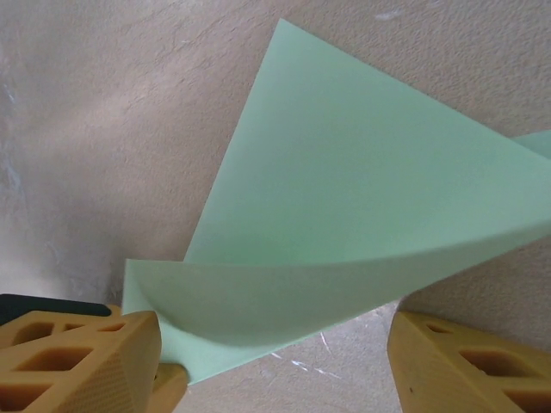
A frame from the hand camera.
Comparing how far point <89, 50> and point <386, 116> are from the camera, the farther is point <89, 50>.
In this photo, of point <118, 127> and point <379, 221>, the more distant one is point <118, 127>.
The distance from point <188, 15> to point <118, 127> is 51 millimeters.
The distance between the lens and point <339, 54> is 81 millimeters.
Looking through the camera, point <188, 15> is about 99 millimeters away.
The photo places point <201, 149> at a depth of 110 millimeters.
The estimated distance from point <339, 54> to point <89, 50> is 96 millimeters.
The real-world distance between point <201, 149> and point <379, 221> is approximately 60 millimeters.
